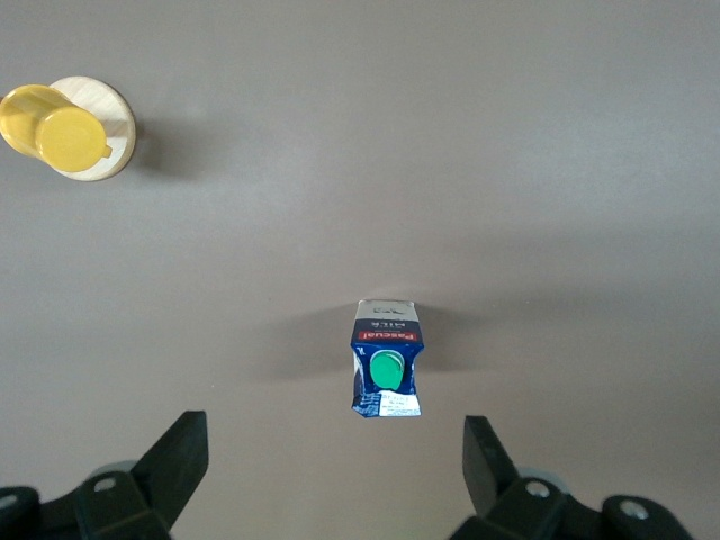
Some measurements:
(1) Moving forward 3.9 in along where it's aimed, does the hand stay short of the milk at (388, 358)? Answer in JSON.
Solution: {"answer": true}
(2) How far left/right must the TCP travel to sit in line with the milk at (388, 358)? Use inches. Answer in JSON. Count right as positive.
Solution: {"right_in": 1.3}
